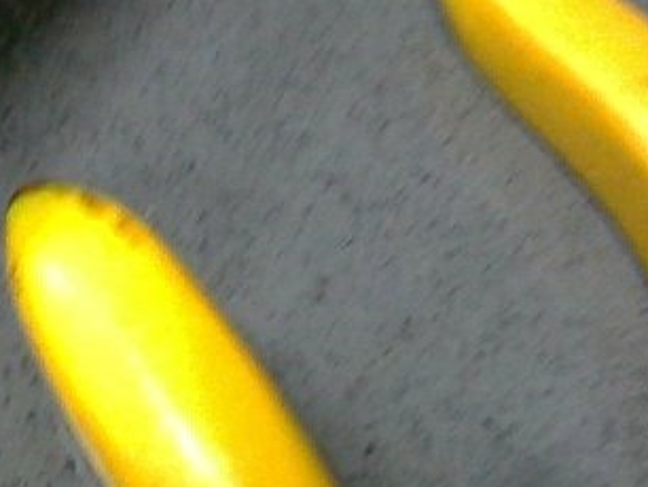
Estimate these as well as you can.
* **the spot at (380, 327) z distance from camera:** 207 mm
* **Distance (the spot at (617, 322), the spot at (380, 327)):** 60 mm
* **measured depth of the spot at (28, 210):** 175 mm
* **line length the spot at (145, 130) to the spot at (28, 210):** 55 mm
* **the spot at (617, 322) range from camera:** 220 mm
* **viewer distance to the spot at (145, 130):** 223 mm
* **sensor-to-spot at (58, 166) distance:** 212 mm
